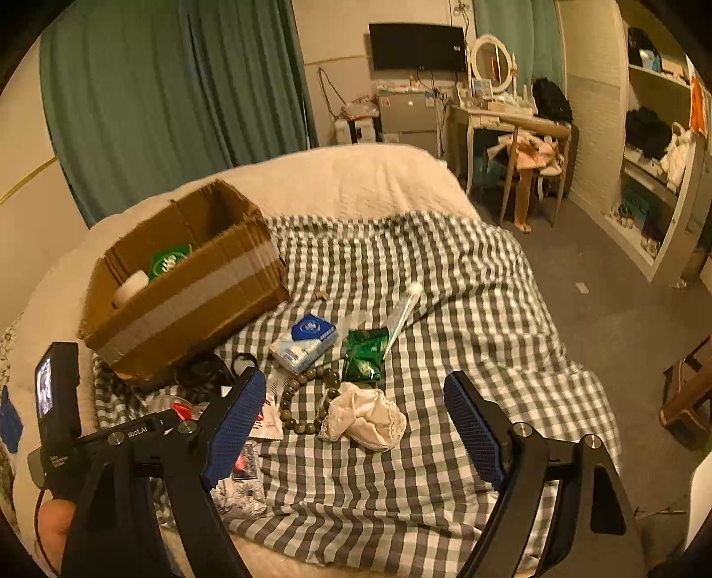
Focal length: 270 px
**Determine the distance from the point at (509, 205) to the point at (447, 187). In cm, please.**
148.2

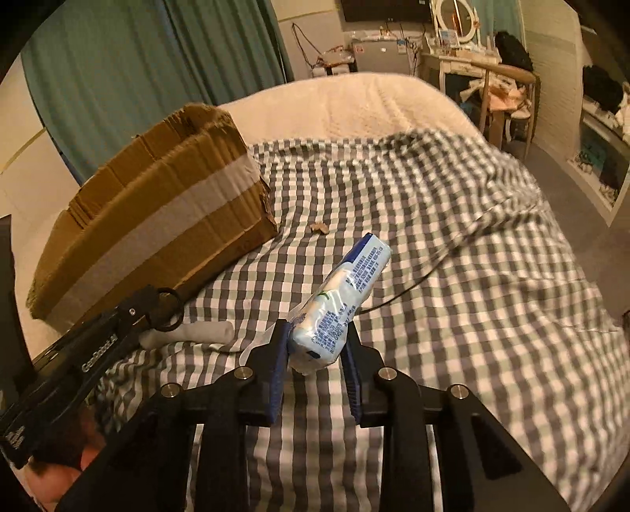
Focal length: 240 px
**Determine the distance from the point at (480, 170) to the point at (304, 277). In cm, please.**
23.9

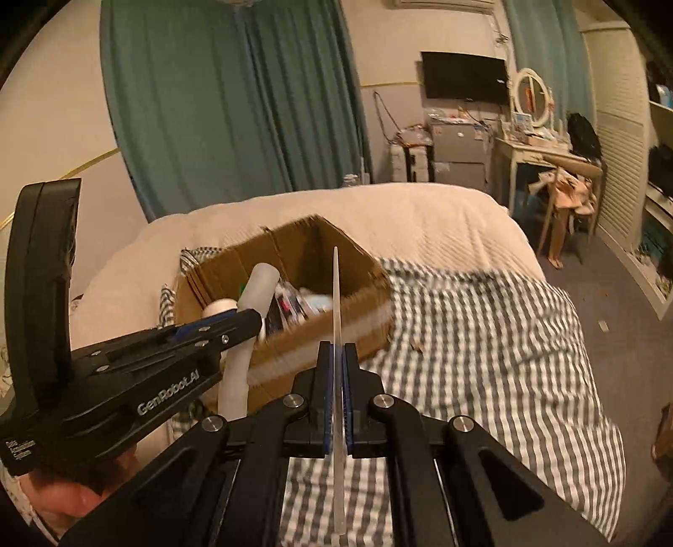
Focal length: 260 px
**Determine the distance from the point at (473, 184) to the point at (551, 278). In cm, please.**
92.0

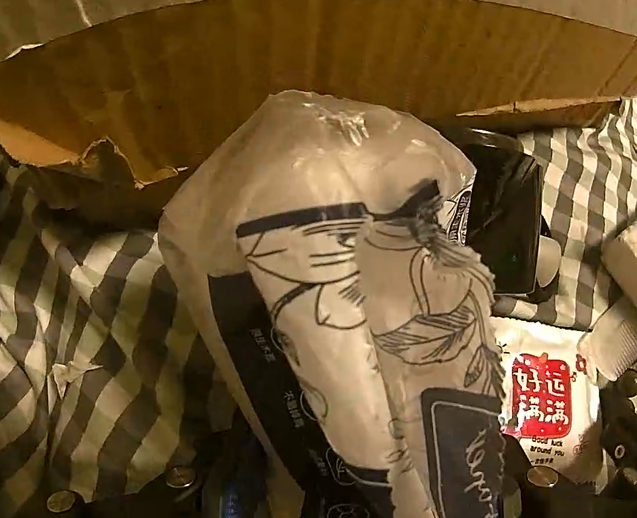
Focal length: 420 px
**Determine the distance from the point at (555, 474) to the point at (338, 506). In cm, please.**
4.7

